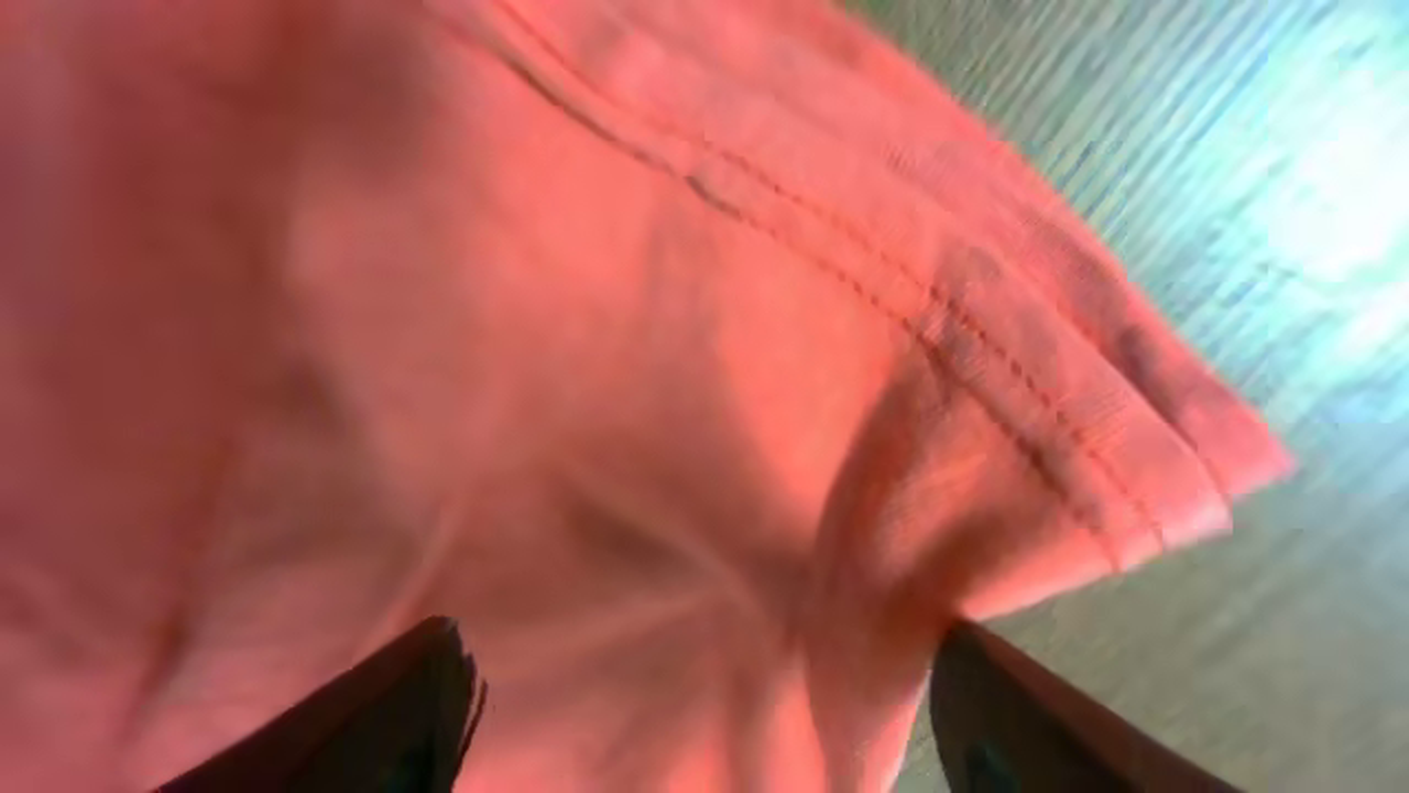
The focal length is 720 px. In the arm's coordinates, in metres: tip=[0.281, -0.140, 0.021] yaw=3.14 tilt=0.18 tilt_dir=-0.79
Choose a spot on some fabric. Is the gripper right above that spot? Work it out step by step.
Fabric: at (564, 327)
Going straight down, the gripper lands at: (718, 552)
Gap right in the picture ≈ -0.025 m
Gap up in the picture ≈ 0.038 m
Picture right, in the arm's axes = (cos(yaw), sin(yaw)) = (cos(3.14), sin(3.14)) = (-1.000, 0.002)
Picture up, in the arm's axes = (-sin(yaw), cos(yaw)) = (-0.002, -1.000)
Move = gap right × picture right + gap up × picture up = -0.025 × (-1.000, 0.002) + 0.038 × (-0.002, -1.000) = (0.025, -0.038) m
Target = tip + move = (0.281, -0.140) + (0.025, -0.038) = (0.306, -0.178) m
Length of the move = √(0.025² + (-0.038)²) = 0.045 m
Lined up (within 0.02 m)? 0.045 ≥ 0.02, so no
